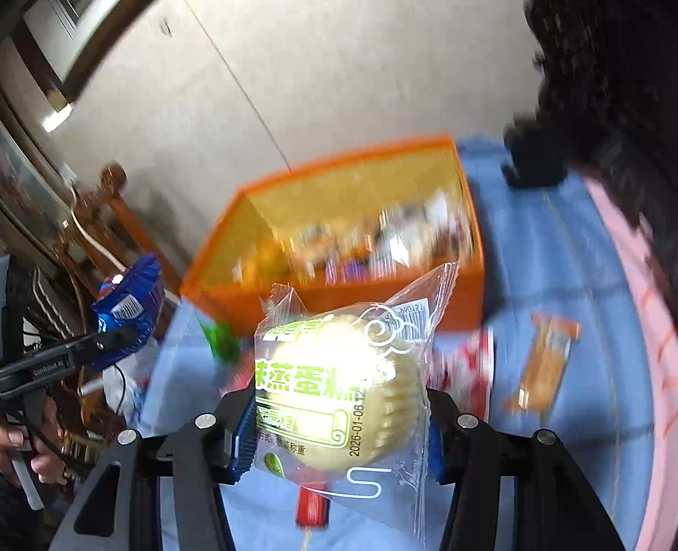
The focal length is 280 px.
1. how far away is the orange box near x=336, y=299 from the camera in this shot
Round it. Tell me briefly.
Roughly 25 cm.
2. Please compute the straight-line distance between the red-and-white strawberry bag near x=468, y=377 and the spot at pixel x=248, y=351. Round it. Tell me briefly.
About 28 cm.
3. Where in the image do you see the orange wafer bar, and how far from the camera (in cm)?
x=545, y=368, 19 cm
4. Between the spot at pixel x=516, y=399 and the spot at pixel x=495, y=181, how far is it? Round it. Tell me briefly.
About 33 cm, straight-line.
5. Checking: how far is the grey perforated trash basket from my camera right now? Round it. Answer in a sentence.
No grey perforated trash basket in view, so I can't say.
